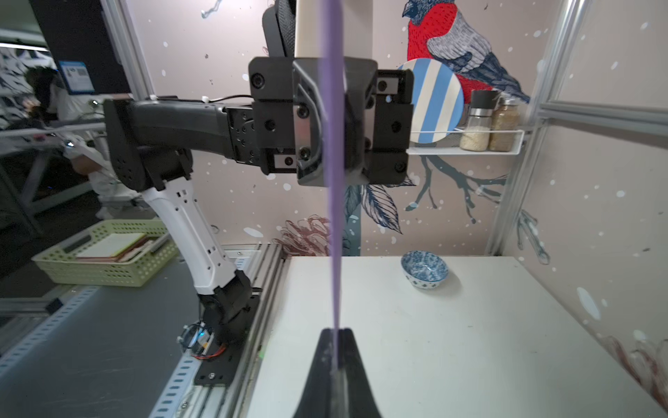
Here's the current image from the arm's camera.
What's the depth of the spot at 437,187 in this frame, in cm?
About 72.9 centimeters.
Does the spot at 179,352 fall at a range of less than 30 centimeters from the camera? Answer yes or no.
No.
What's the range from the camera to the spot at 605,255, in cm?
About 50.2 centimeters.
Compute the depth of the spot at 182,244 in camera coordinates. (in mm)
About 395 millimeters.
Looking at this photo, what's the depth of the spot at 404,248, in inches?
About 32.3 inches.
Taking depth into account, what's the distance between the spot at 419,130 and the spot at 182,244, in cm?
About 56.5 centimeters.
